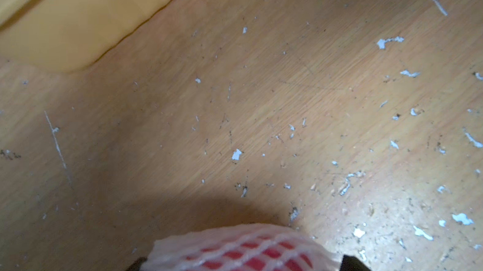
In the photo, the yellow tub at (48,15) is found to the left of the gripper.
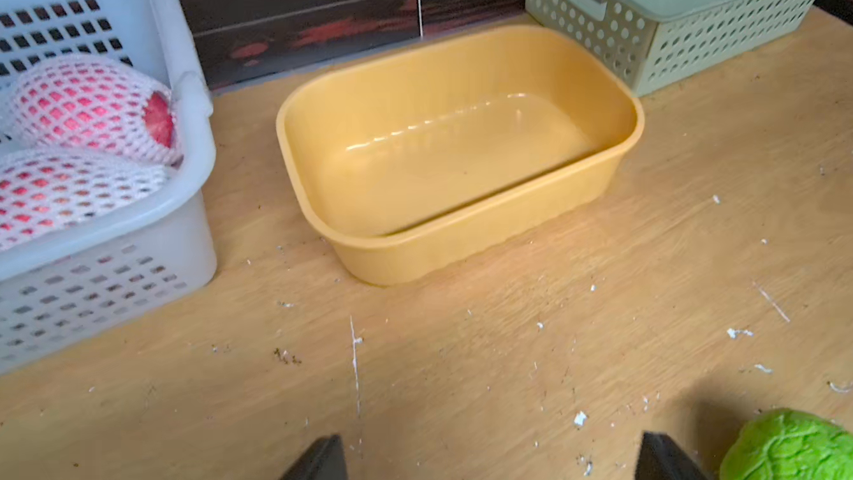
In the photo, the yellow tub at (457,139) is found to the left of the gripper.
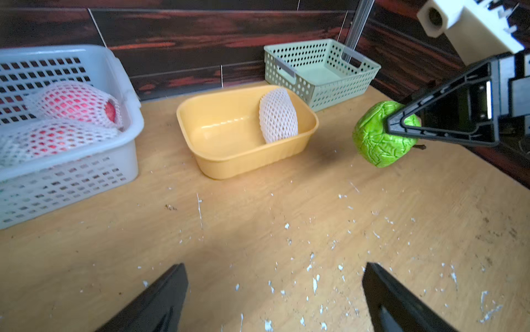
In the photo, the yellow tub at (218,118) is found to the left of the gripper.
